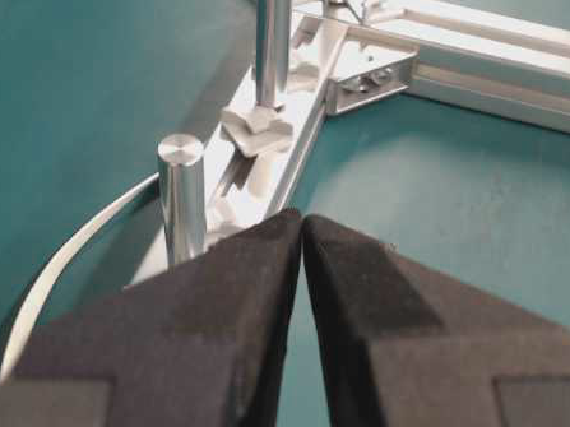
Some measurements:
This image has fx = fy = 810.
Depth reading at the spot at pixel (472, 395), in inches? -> 3.5 inches
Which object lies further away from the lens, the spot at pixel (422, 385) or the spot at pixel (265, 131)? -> the spot at pixel (265, 131)
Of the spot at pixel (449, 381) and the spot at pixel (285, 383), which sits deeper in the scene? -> the spot at pixel (285, 383)
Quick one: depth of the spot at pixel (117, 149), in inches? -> 11.5 inches
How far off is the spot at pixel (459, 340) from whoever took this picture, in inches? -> 3.6 inches
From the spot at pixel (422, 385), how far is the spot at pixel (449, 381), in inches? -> 0.1 inches
